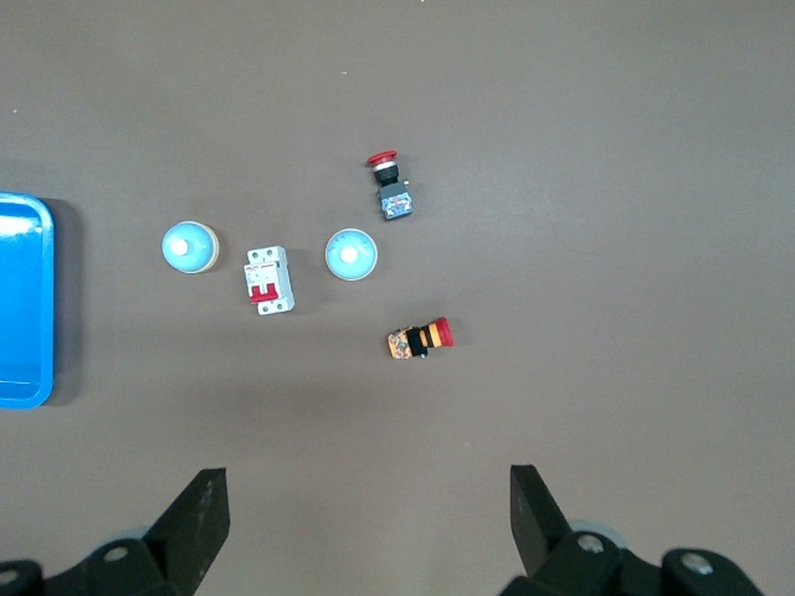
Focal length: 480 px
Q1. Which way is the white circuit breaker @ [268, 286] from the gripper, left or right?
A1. left

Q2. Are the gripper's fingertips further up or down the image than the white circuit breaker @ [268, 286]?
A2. down

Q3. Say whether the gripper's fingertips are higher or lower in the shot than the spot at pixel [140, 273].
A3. lower

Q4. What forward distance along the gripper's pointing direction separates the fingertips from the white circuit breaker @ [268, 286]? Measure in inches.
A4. 15.2

